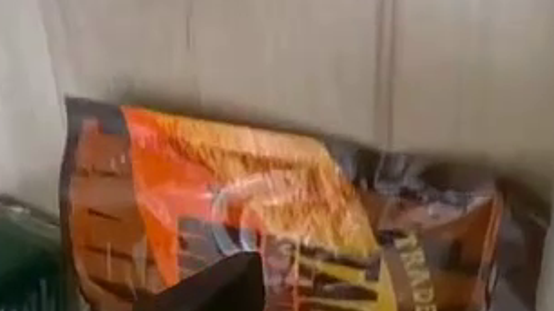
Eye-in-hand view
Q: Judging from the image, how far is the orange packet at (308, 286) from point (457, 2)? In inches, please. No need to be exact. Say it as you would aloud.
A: three inches
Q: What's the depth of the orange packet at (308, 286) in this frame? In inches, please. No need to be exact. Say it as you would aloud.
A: six inches
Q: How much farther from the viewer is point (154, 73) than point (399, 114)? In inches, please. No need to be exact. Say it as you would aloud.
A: one inch
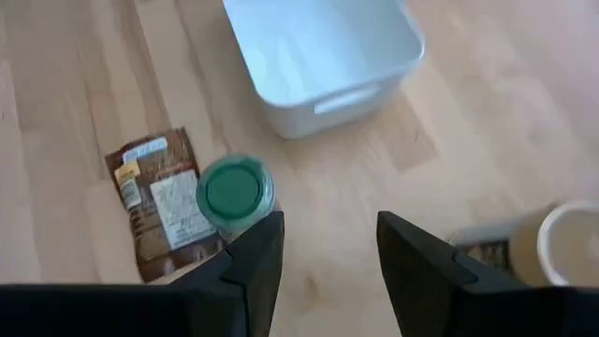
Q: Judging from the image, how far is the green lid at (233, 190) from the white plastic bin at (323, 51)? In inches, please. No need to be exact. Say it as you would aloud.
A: nine inches
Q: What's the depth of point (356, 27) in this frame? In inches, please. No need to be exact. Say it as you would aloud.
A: thirteen inches
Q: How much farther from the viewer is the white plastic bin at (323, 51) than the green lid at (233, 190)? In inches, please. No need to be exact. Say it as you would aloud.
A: six inches
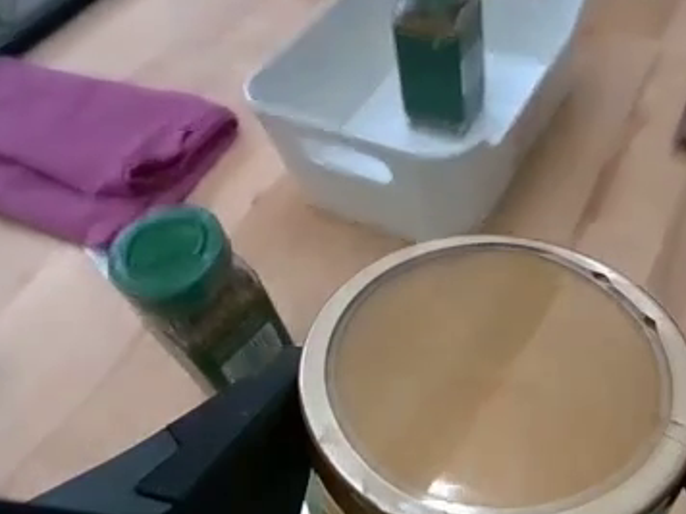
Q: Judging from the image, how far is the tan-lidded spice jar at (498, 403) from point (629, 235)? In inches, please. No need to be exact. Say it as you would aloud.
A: eleven inches
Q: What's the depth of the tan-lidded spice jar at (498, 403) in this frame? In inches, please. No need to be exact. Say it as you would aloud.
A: three inches
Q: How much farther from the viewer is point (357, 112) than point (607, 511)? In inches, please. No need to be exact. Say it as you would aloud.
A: fourteen inches
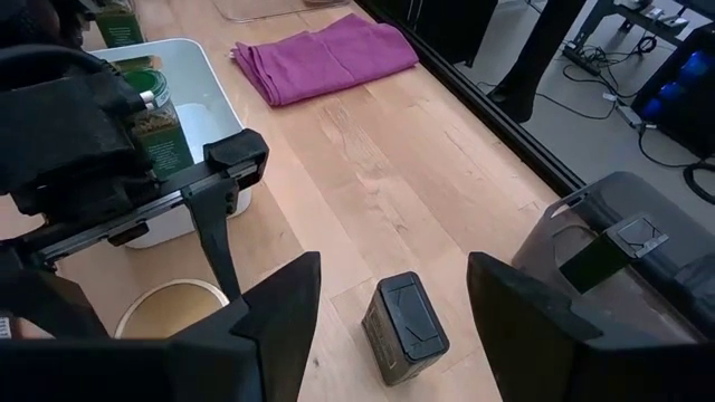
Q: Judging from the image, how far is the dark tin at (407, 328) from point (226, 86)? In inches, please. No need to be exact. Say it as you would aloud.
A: fifteen inches
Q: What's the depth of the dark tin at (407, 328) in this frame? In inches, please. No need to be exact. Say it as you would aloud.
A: nine inches
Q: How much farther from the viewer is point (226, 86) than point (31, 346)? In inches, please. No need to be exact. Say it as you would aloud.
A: seventeen inches
